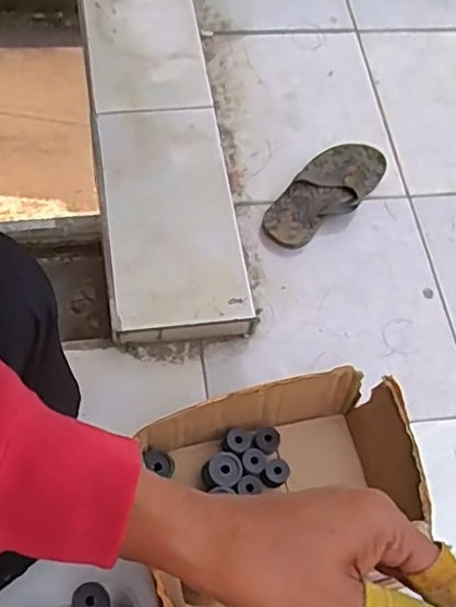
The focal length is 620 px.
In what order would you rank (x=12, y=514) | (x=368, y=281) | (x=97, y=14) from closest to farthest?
(x=12, y=514) < (x=368, y=281) < (x=97, y=14)

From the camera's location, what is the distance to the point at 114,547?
0.29 meters

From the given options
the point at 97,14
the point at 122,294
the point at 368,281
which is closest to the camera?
the point at 122,294

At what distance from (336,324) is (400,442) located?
0.23 metres

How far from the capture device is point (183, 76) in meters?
1.08

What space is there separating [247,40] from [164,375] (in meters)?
0.69

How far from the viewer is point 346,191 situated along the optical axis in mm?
1053

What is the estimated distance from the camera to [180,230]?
924mm

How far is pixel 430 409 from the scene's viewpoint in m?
0.91

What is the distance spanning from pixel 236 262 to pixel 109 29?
526 mm

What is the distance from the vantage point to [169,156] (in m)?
1.00

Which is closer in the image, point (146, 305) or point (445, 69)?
point (146, 305)

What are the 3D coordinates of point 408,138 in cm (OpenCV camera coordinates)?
(31.4, -28.5, 114.7)

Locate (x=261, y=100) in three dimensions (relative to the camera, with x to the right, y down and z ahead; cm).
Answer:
(5.7, -36.1, 116.0)

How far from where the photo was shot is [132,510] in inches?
11.23

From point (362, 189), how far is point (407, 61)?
33.6 cm

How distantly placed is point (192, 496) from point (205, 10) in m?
1.14

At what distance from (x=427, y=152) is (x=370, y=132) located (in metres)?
0.11

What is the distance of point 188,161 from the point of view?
1.00 metres

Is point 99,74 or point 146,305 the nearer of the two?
point 146,305

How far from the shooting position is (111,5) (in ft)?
3.77

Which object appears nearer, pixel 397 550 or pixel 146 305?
pixel 397 550

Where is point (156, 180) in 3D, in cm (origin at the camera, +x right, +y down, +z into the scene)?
(-11.2, -18.9, 97.3)
